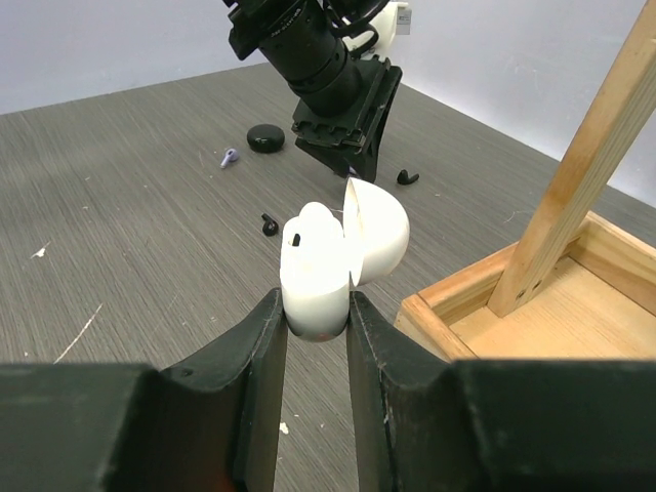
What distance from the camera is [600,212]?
46.6cm

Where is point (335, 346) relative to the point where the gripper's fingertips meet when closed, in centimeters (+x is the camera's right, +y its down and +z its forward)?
(1.2, 5.7, 16.5)

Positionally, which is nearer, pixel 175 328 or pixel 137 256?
pixel 175 328

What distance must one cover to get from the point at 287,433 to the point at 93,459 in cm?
25.6

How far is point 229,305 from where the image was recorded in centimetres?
33.6

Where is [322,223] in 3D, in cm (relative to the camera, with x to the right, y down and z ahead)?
(0.0, -0.9, 13.3)

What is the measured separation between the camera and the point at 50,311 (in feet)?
1.06

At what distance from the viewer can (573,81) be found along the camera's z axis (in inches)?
20.82

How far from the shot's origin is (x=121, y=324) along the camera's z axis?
1.040 feet

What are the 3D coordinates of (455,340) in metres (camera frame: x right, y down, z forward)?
(0.087, 0.059, 0.262)

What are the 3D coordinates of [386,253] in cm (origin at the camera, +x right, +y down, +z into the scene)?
(1.8, 0.1, 11.3)

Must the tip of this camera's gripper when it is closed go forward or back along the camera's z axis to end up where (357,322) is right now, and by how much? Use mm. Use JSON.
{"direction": "back", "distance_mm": 40}

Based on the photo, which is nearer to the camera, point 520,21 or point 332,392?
point 332,392

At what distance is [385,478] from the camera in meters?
0.07

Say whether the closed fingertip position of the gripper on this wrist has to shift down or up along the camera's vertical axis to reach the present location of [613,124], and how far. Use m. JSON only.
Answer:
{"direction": "up", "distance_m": 0.088}

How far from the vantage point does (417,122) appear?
1.986 ft

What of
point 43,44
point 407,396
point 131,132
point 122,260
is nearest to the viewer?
point 407,396

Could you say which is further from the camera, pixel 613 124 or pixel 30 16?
pixel 30 16

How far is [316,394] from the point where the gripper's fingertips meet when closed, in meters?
0.16

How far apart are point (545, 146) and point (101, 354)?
0.61 m

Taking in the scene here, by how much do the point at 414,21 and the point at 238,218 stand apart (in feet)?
1.66

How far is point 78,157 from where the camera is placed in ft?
1.59

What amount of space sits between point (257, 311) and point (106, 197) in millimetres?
385

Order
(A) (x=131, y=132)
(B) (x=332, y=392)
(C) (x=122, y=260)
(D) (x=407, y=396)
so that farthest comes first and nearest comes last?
(A) (x=131, y=132) → (C) (x=122, y=260) → (B) (x=332, y=392) → (D) (x=407, y=396)

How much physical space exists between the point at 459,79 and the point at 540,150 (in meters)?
0.18

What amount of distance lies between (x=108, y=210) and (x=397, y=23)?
342 mm

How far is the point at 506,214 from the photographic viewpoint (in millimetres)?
452
